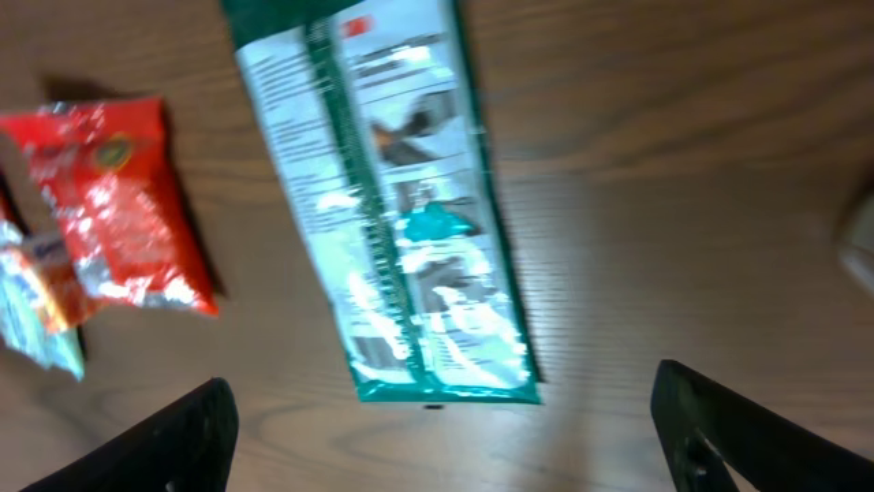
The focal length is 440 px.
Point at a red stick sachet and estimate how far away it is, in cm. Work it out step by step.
Position in the image: (92, 144)
Endpoints: (77, 102), (132, 305)
Size in the image = √((132 - 77)² + (305 - 102)²) = 210 px
Actual size ≈ 14.7 cm
Distance = focal length · actual size / size in the image = 440 · 14.7 / 210 = 30.8 cm
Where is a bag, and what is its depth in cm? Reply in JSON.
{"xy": [353, 66], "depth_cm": 23.3}
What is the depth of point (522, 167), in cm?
24.6
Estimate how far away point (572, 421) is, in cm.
30.8
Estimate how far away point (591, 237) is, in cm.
25.1
